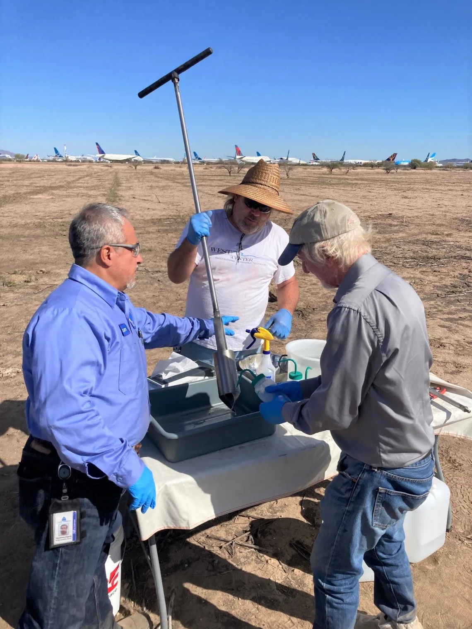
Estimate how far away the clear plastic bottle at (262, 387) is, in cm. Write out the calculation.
Opposite edges: (262, 374), (262, 402)
Actual size ≈ 12.7 cm
Size in the image = 402 - 374 = 28 px
Focal length ≈ 440 px
Depth = focal length * actual size / size in the image = 440 * 12.7 / 28 = 199.6 cm
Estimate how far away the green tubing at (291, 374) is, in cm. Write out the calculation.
Opposite edges: (282, 356), (301, 379)
Actual size ≈ 16.4 cm
Size in the image = sqrt((301 - 282)^2 + (379 - 356)^2) = 30 px
Depth = focal length * actual size / size in the image = 440 * 16.4 / 30 = 240.5 cm
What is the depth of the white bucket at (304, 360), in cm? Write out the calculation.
Opposite edges: (285, 347), (324, 347)
Actual size ≈ 24.6 cm
Size in the image = 324 - 285 = 39 px
Depth = focal length * actual size / size in the image = 440 * 24.6 / 39 = 277.5 cm
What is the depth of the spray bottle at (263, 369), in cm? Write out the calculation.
Opposite edges: (263, 327), (264, 402)
Actual size ≈ 38.2 cm
Size in the image = sqrt((264 - 263)^2 + (402 - 327)^2) = 75 px
Depth = focal length * actual size / size in the image = 440 * 38.2 / 75 = 224.1 cm
